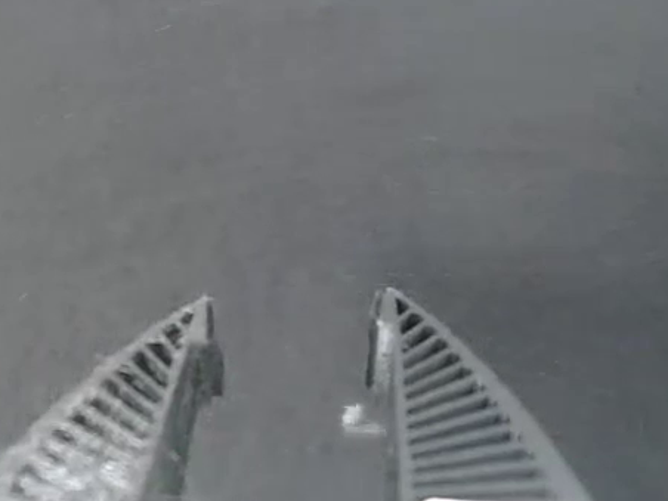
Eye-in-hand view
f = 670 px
(1) Estimate the camera's range to the spot at pixel (x=291, y=76). Reply in plain English.
Solution: The spot at pixel (x=291, y=76) sits about 22.7 cm away.
(2) Estimate the camera's range to the spot at pixel (x=89, y=48). Reply in plain English.
Solution: The spot at pixel (x=89, y=48) sits about 23.9 cm away.
(3) Estimate the camera's range to the spot at pixel (x=541, y=45). Reply in plain English.
Solution: The spot at pixel (x=541, y=45) sits about 22.2 cm away.
(4) Estimate the camera's range to the spot at pixel (x=163, y=250). Reply in plain English.
Solution: The spot at pixel (x=163, y=250) sits about 20.7 cm away.
